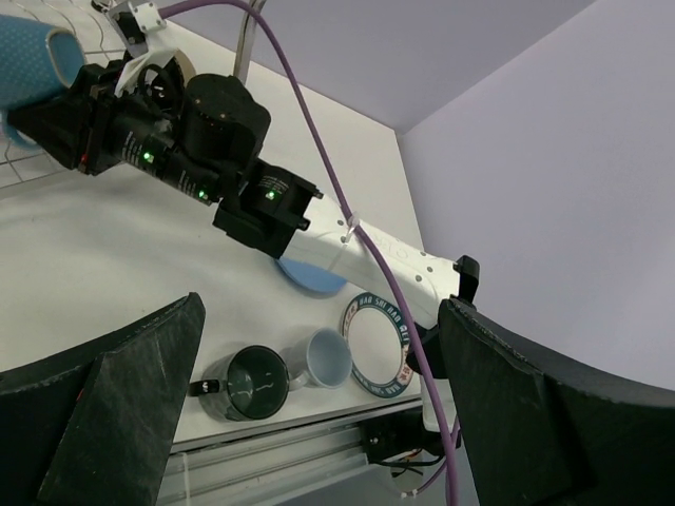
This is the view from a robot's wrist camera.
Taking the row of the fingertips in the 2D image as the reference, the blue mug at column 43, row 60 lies above it.
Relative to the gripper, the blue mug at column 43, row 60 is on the left.
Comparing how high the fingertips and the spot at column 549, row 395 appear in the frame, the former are higher.
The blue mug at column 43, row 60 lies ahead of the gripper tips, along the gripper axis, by 10.5in.
